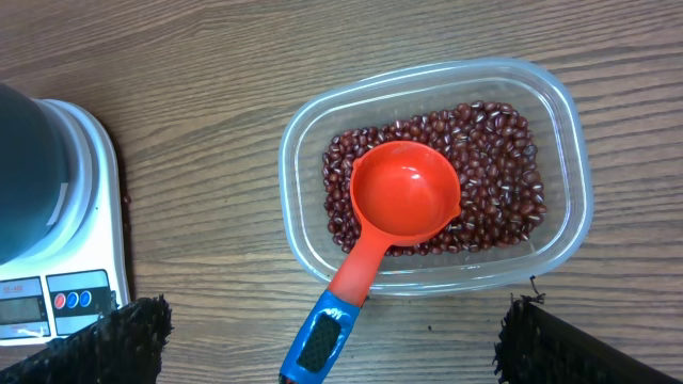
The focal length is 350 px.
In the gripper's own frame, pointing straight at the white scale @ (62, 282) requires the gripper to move down.
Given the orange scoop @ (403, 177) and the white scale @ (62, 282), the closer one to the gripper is the orange scoop.
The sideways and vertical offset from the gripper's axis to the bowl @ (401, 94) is 3.5 centimeters to the right and 3.9 centimeters up.
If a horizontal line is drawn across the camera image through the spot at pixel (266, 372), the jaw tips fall above it.
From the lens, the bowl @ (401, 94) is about 19.6 centimeters away.
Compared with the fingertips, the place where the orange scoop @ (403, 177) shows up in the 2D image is higher.
